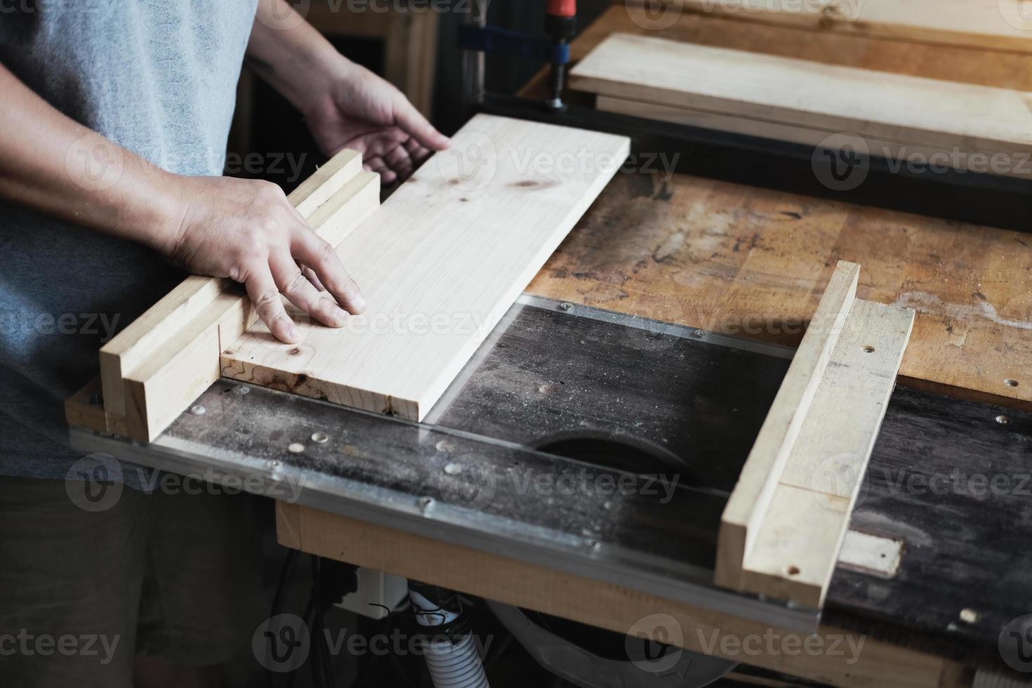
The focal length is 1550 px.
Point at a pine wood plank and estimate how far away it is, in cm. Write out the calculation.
Pixel: (441, 264)
Edges: (293, 391), (587, 131)
Size in pixels = √((587 − 293)² + (391 − 131)²) = 392 px
Real size ≈ 33.0 cm
Depth = focal length × real size / size in pixels = 1550 × 33.0 / 392 = 130.5 cm
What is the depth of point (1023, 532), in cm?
107.5
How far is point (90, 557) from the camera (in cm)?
135.4
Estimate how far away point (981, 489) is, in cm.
111.1
